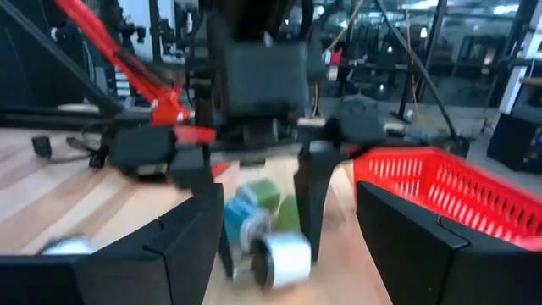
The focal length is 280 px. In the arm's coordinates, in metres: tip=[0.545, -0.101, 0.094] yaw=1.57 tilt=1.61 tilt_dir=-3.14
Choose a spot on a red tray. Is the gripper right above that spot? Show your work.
Red tray: pixel (429, 177)
Going straight down, the gripper lands: below the image
Error right in the image: about 0.172 m
Error up in the image: about 0.186 m
Image right, in the arm's axes = (cos(yaw), sin(yaw)) = (cos(1.57), sin(1.57)) = (0.001, 1.000)
Image up, in the arm's axes = (-sin(yaw), cos(yaw)) = (-1.000, 0.001)
Move = error right * image right + error up * image up = 0.172 * (0.001, 1.000) + 0.186 * (-1.000, 0.001) = (-0.186, 0.172) m
New position = tip + move = (0.545, -0.101) + (-0.186, 0.172) = (0.359, 0.071) m
Distance to move = sqrt((-0.186)^2 + 0.172^2) = 0.253 m
Lined up (within 0.02 m)? 0.253 >= 0.02, so no
